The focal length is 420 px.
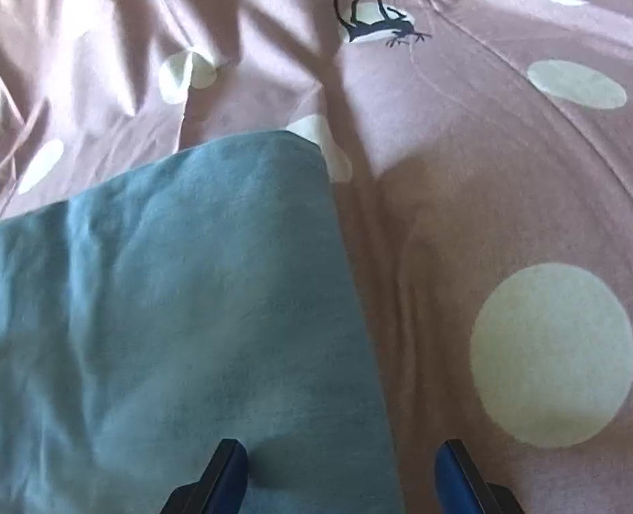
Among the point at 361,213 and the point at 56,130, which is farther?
the point at 56,130

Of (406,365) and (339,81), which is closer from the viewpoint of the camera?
(406,365)

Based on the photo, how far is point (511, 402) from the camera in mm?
135

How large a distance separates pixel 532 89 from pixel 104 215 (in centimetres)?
24.5

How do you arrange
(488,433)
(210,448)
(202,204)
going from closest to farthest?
(210,448), (488,433), (202,204)

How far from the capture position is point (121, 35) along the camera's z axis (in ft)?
1.131

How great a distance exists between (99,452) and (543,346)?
0.548 feet

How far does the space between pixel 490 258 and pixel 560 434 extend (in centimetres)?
7.7

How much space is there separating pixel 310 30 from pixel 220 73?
86 mm

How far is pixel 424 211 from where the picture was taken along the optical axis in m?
0.194

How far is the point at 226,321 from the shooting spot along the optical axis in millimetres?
131

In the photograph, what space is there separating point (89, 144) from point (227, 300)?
12.61 inches

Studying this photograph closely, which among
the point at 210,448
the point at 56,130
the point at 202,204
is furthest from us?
the point at 56,130

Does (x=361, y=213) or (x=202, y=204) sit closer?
(x=202, y=204)

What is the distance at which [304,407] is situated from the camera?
4.39 inches

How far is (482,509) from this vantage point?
0.231ft

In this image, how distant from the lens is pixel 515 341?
0.475ft

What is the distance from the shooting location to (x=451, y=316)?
0.162 metres

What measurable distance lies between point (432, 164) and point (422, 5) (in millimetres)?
245

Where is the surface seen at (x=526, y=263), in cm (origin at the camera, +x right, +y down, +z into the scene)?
(8.5, 0.0, 15.7)

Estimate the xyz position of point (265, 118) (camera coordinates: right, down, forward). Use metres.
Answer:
(-0.036, -0.097, 0.280)

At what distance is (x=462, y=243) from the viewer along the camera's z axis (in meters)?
0.176

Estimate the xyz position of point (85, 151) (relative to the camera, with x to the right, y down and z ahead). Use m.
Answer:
(-0.219, -0.111, 0.351)
